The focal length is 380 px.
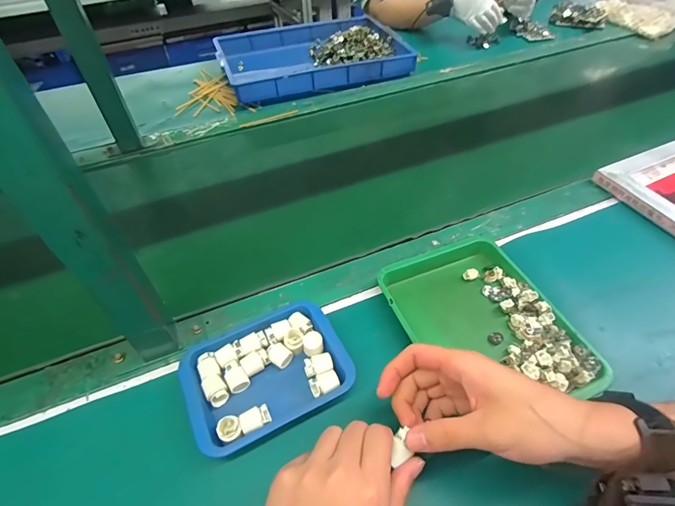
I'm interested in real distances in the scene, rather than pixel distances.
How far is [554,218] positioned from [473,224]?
0.116m

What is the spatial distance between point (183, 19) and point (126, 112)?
137.3 centimetres

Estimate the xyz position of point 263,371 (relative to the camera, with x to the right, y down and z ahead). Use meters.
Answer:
(-0.077, 0.124, 0.398)

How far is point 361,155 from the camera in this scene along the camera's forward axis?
65.5cm

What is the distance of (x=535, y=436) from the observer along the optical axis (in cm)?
26.7

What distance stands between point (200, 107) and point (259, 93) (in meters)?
0.122

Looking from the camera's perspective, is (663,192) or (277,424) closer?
(277,424)

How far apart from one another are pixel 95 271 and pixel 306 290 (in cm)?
23.2

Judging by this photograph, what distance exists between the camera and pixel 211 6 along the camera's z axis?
168.9 centimetres

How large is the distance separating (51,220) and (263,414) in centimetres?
23.5

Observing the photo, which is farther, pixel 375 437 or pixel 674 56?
pixel 674 56

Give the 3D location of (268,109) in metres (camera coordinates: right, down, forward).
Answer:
(-0.137, -0.287, 0.758)

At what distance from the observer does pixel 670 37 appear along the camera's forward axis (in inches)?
38.74

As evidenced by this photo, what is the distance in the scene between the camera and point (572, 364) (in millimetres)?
381

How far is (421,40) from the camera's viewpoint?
3.430ft

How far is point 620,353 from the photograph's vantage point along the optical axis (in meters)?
0.415

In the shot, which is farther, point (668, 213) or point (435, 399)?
point (668, 213)

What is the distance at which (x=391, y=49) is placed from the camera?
878mm

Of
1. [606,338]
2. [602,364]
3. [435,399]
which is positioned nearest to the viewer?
[435,399]

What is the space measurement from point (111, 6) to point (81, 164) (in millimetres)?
1325

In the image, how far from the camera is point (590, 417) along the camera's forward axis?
0.276 meters

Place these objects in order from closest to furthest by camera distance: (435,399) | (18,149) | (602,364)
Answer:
(18,149)
(435,399)
(602,364)

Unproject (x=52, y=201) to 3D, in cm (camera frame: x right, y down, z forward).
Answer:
(-18.7, -3.4, 25.0)
